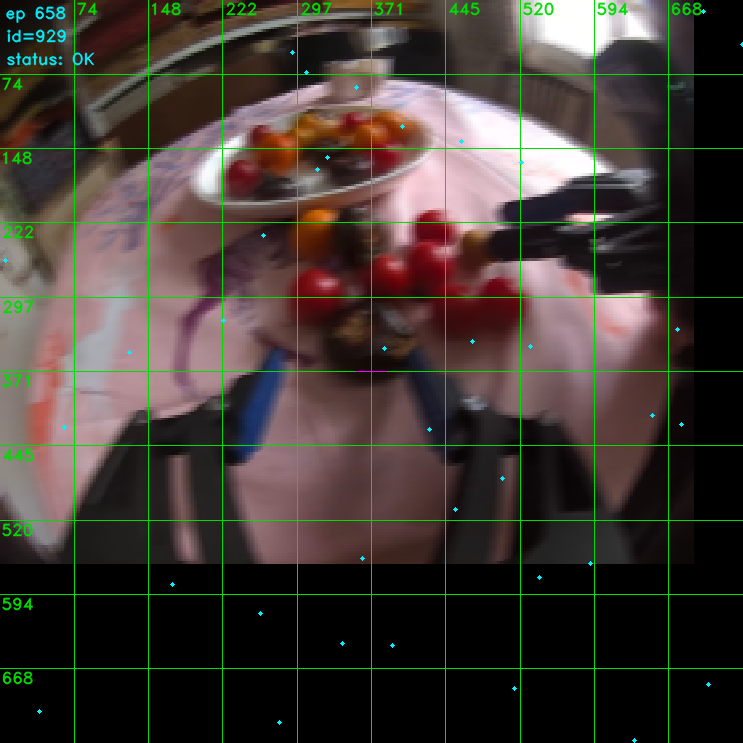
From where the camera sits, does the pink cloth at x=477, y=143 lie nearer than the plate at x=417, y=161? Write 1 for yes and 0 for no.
0
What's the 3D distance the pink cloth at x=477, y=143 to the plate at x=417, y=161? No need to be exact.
The distance separating the pink cloth at x=477, y=143 and the plate at x=417, y=161 is roughly 0.16 m.
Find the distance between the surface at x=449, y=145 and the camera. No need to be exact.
The range from the camera to the surface at x=449, y=145 is 0.27 m.
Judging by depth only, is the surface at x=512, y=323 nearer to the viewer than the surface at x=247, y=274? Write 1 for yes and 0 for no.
1
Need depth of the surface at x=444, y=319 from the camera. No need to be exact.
The estimated depth of the surface at x=444, y=319 from the camera is 0.13 m.
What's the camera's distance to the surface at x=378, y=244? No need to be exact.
The camera sees the surface at x=378, y=244 at a depth of 0.16 m.
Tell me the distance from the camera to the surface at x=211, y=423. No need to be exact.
The surface at x=211, y=423 has a depth from the camera of 0.06 m.
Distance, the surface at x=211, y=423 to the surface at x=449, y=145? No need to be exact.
The direct distance between the surface at x=211, y=423 and the surface at x=449, y=145 works out to 0.34 m.
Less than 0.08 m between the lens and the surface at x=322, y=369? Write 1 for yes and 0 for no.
0
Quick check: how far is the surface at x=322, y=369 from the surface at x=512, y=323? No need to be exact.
A straight line from the surface at x=322, y=369 to the surface at x=512, y=323 would be 0.11 m long.
